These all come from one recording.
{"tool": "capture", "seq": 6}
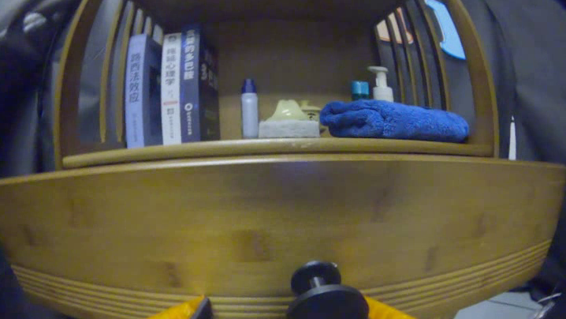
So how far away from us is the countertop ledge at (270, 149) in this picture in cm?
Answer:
23.1 cm
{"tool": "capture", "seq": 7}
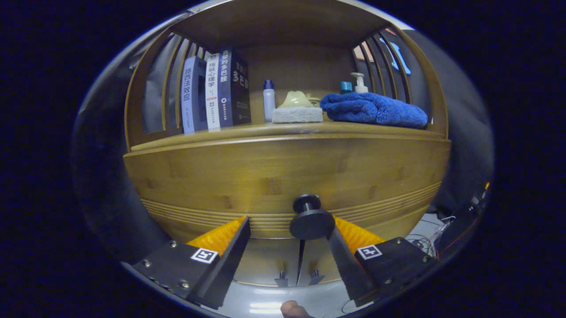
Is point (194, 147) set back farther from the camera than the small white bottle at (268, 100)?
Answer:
no
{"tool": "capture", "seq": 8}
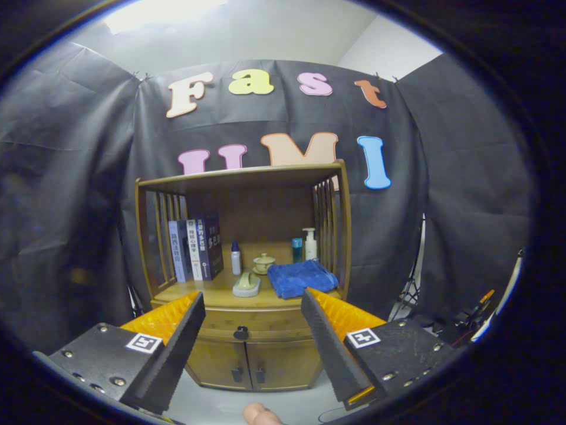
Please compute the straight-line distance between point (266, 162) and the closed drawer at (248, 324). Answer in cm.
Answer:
71.0 cm
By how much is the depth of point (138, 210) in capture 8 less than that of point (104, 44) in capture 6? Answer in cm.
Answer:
9.0 cm
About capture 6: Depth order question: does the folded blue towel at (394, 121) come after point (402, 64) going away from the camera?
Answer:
no
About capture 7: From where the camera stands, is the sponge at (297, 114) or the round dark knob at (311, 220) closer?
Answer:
the round dark knob
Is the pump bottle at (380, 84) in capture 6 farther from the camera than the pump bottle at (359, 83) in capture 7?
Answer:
yes
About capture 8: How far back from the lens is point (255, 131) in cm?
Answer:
81.7 cm
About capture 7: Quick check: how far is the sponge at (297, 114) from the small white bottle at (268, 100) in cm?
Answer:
21.3 cm
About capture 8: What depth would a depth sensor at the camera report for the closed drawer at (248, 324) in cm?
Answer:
41.3 cm
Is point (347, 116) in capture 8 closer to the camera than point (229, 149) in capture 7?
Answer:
no
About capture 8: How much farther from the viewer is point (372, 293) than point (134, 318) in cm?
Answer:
31.9 cm
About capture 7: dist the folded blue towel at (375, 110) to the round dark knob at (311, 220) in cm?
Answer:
17.1 cm
